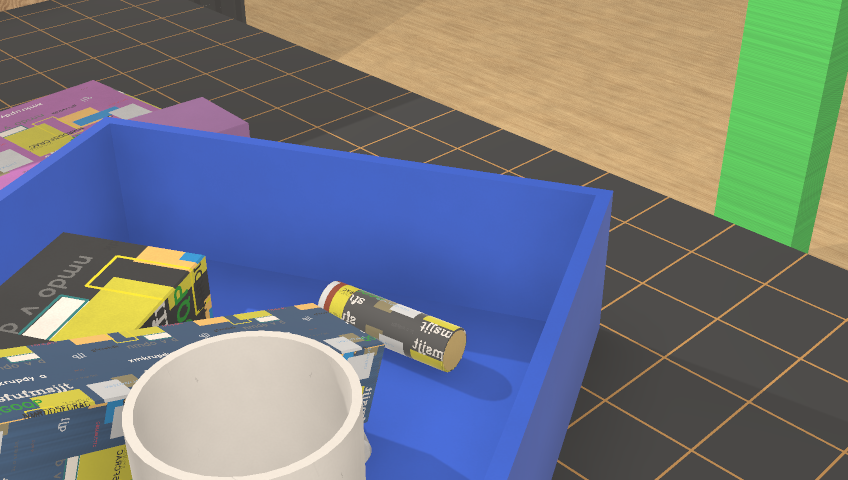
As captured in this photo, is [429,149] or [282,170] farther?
[429,149]

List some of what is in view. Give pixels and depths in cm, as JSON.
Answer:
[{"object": "battery", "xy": [397, 325], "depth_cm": 46.9}]

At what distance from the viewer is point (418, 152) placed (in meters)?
0.667

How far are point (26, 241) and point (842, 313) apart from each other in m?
0.391

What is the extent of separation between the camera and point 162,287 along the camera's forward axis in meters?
0.402

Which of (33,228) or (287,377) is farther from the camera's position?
(33,228)

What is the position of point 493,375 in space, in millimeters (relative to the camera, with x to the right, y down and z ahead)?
(31, 61, 466)

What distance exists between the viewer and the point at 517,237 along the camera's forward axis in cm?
48.4

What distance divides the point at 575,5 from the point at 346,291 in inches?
112.33

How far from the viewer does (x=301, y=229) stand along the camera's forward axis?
0.521 m

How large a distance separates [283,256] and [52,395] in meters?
0.229

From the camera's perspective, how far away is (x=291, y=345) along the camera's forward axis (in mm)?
332

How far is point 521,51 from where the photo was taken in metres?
2.861

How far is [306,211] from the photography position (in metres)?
0.515

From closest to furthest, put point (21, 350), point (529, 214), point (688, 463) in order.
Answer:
1. point (21, 350)
2. point (688, 463)
3. point (529, 214)

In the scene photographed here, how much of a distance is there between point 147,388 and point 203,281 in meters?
0.115

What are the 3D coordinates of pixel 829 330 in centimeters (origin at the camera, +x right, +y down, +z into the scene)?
(19.4, 4.3, 50.0)

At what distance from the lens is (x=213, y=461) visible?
1.153 feet
